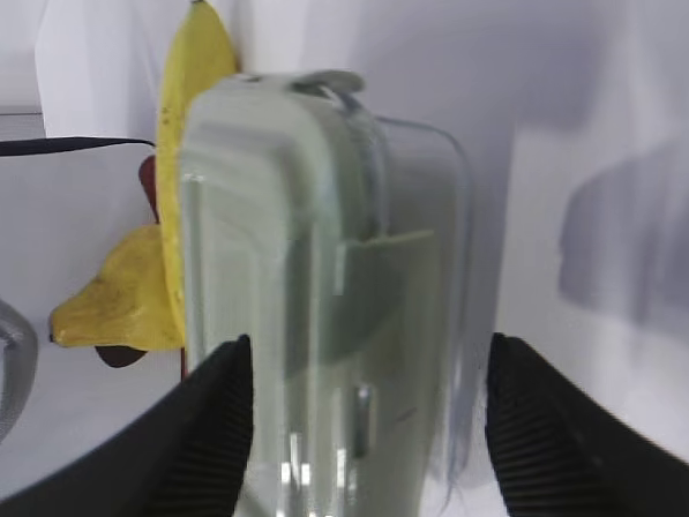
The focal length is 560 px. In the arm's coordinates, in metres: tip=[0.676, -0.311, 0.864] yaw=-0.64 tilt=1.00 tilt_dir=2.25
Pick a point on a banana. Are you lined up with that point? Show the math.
Banana: pixel (201, 58)
Where the gripper would land if lowered straight down: (367, 374)
Gap right in the picture: about -0.172 m
Gap up in the picture: about 0.084 m
Picture right, in the arm's axes = (cos(yaw), sin(yaw)) = (cos(-0.64), sin(-0.64)) = (0.802, -0.597)
Picture up, in the arm's axes = (-sin(yaw), cos(yaw)) = (0.597, 0.802)
Move = gap right * picture right + gap up * picture up = -0.172 * (0.802, -0.597) + 0.084 * (0.597, 0.802) = (-0.088, 0.170) m
New position = tip + move = (0.676, -0.311) + (-0.088, 0.170) = (0.588, -0.141) m
Distance to move = sqrt((-0.088)^2 + 0.170^2) = 0.191 m
Lined up (within 0.02 m)? 0.191 >= 0.02, so no
